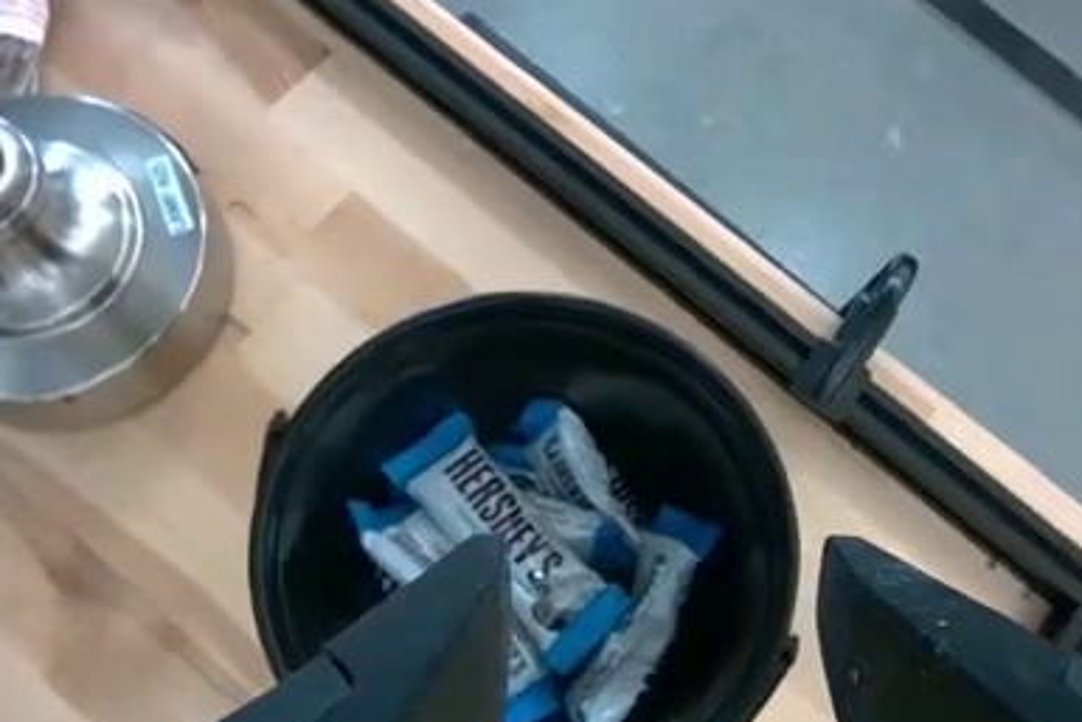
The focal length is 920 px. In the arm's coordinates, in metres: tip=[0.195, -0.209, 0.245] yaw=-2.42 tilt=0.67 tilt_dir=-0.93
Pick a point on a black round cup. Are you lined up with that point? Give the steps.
Black round cup: at (490, 352)
Where the gripper would land, going straight down: (591, 676)
Offset right in the picture ≈ -0.035 m
Offset up in the picture ≈ 0.099 m
Picture right, in the arm's axes = (cos(yaw), sin(yaw)) = (cos(-2.42), sin(-2.42)) = (-0.751, -0.661)
Picture up, in the arm's axes = (-sin(yaw), cos(yaw)) = (0.661, -0.751)
Move = offset right × picture right + offset up × picture up = -0.035 × (-0.751, -0.661) + 0.099 × (0.661, -0.751) = (0.092, -0.051) m
New position = tip + move = (0.195, -0.209) + (0.092, -0.051) = (0.287, -0.260) m
Distance to move = √(0.092² + (-0.051)²) = 0.105 m
Lined up (within 0.02 m)? 0.105 ≥ 0.02, so no
